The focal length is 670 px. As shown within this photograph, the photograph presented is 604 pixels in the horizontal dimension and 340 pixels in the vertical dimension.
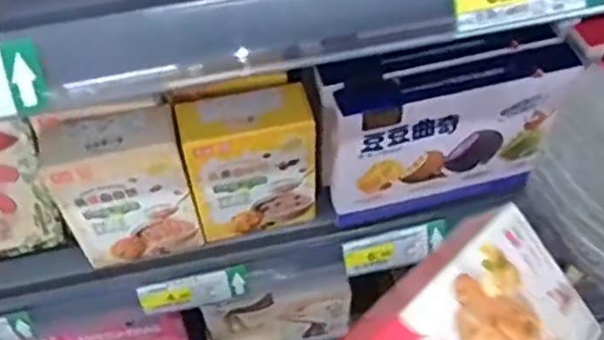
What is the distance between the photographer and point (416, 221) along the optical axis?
1.920 feet

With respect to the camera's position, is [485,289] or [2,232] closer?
[485,289]

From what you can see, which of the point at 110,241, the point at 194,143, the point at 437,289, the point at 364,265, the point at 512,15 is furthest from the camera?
the point at 364,265

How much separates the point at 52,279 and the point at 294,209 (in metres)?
0.22

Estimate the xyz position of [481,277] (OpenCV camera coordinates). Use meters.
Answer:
(0.094, 0.056, 0.352)

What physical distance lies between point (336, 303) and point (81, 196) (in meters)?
0.31

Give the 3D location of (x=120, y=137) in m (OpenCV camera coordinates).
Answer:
(-0.129, -0.022, 0.474)

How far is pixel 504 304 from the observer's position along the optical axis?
35.1 cm

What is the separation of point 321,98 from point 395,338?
0.756 feet

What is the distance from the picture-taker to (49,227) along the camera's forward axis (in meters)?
0.56

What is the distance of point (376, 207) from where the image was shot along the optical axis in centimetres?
57.5

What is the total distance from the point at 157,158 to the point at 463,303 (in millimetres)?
246

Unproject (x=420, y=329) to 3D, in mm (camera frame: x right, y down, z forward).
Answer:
(56, 76, 318)

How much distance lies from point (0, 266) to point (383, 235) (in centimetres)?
33.2

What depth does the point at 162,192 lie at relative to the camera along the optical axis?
0.51 m

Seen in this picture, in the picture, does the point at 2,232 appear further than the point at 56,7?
Yes

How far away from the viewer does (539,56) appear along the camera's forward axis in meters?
0.50

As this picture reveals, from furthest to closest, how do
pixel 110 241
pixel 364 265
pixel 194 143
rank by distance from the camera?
pixel 364 265 → pixel 110 241 → pixel 194 143

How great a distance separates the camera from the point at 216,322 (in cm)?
75.9

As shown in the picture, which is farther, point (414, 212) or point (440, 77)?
point (414, 212)

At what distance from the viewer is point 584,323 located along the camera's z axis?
37.4 centimetres

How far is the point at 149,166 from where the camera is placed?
1.585 ft

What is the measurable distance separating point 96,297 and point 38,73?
0.27m
